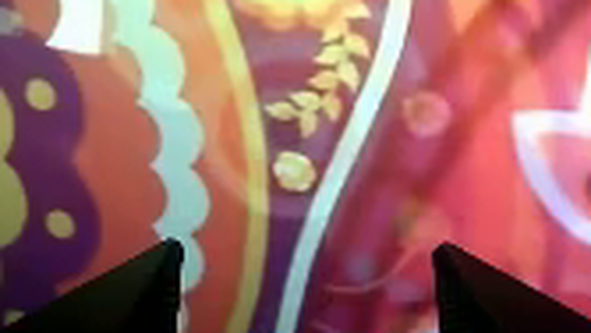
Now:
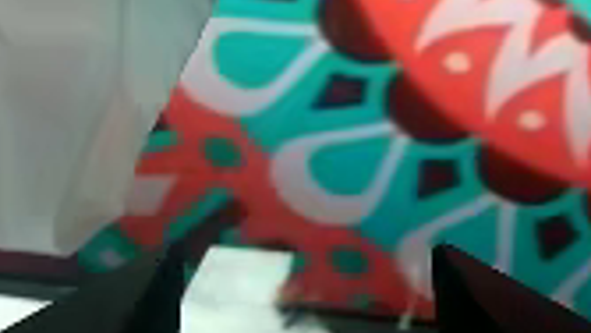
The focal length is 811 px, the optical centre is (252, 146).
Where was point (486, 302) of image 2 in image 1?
on the gripper
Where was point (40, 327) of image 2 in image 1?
on the gripper
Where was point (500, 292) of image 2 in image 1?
on the gripper
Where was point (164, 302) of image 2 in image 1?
on the gripper
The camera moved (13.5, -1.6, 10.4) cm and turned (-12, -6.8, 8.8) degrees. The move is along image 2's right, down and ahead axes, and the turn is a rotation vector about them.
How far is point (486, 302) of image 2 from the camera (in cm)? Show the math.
Same point in image 1: it moves with the camera, so can't triangulate
Depth by eye ≈ 13.2 cm
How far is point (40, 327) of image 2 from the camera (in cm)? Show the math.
Same point in image 1: it moves with the camera, so can't triangulate
Depth by eye ≈ 11.9 cm
